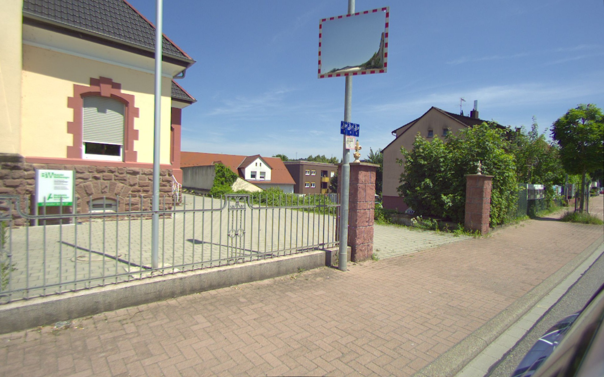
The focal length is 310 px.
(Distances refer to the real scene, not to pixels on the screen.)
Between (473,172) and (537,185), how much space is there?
8.07m

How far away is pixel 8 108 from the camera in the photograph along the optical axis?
27.0ft

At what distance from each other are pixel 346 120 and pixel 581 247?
24.0ft

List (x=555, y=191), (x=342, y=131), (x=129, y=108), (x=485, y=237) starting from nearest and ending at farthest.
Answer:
1. (x=342, y=131)
2. (x=485, y=237)
3. (x=129, y=108)
4. (x=555, y=191)

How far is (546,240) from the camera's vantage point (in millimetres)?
8519

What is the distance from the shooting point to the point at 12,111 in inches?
325

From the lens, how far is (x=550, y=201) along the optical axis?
707 inches

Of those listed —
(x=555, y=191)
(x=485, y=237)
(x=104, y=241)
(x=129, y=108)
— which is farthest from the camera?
(x=555, y=191)

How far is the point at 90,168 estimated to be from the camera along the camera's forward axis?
9.95 metres

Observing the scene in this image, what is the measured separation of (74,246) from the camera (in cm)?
605

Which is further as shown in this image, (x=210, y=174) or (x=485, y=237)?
(x=210, y=174)

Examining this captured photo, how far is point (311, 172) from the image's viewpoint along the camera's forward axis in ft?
243

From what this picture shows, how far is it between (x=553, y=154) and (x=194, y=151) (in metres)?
40.1

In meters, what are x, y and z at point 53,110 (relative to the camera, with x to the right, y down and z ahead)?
(-7.37, -2.15, 9.40)

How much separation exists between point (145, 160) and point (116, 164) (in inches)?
36.6

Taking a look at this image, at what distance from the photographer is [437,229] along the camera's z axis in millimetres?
9697

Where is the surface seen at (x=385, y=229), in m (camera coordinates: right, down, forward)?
(2.74, 1.36, 9.80)

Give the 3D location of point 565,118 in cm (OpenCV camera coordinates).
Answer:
(1214, -288, 1416)

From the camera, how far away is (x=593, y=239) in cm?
899

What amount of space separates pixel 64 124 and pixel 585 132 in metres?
20.2

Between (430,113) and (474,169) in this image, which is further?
(430,113)

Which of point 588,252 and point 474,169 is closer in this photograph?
point 588,252

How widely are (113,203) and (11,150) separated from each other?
9.95 feet
